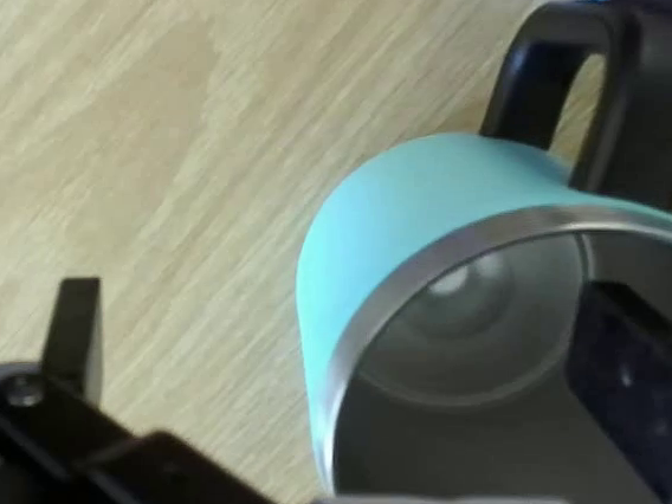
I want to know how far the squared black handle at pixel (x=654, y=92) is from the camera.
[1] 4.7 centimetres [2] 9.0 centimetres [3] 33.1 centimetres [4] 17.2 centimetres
4

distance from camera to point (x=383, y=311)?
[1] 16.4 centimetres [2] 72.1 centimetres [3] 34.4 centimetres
1

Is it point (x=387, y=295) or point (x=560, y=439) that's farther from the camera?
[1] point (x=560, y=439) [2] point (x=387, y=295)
1

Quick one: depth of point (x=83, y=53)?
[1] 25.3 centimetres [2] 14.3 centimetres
1

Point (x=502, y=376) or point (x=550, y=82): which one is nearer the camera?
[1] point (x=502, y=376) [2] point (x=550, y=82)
2

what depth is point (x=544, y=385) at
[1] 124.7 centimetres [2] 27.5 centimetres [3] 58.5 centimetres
2

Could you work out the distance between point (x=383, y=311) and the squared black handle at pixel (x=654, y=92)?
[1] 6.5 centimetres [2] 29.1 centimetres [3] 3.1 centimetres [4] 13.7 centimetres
1

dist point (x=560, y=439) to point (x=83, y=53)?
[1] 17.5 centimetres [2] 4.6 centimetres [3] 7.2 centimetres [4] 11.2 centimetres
1

